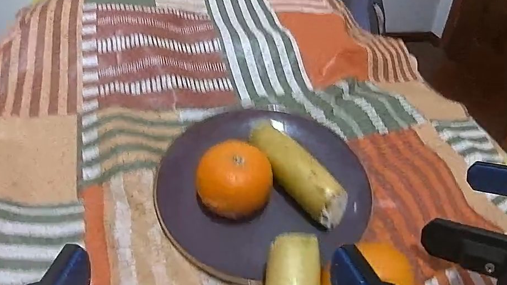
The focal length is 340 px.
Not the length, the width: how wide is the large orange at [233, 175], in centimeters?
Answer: Something like 6.2 centimeters.
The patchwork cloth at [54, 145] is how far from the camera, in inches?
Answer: I'd say 13.6 inches.
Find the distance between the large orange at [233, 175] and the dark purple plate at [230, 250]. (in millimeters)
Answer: ~58 millimeters
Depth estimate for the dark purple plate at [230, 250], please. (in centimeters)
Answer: That's 25.7 centimeters.
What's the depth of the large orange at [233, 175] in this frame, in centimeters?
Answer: Estimated at 26.4 centimeters.
